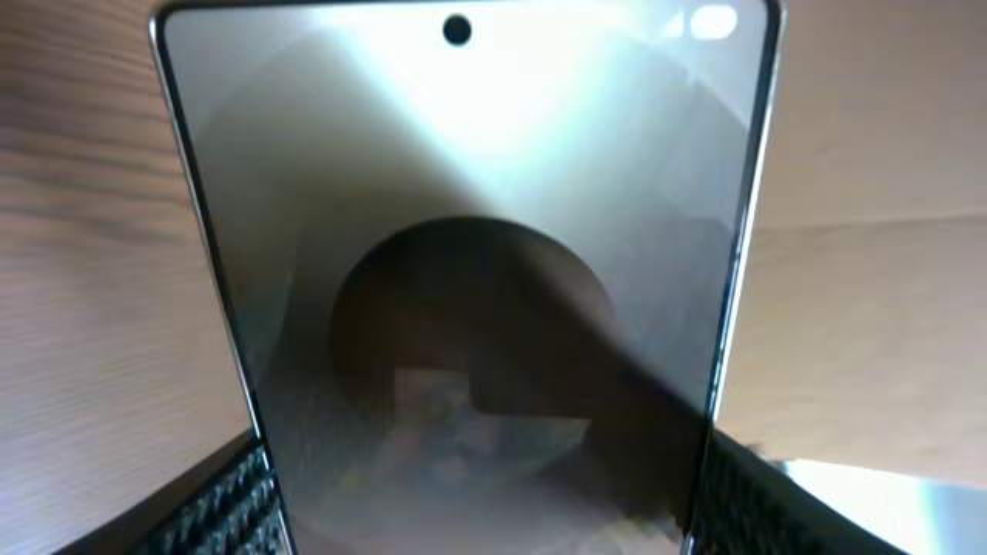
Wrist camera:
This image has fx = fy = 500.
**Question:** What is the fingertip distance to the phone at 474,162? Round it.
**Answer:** 6 centimetres

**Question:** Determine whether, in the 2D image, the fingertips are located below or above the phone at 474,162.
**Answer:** below

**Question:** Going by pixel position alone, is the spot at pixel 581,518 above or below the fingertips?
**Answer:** below

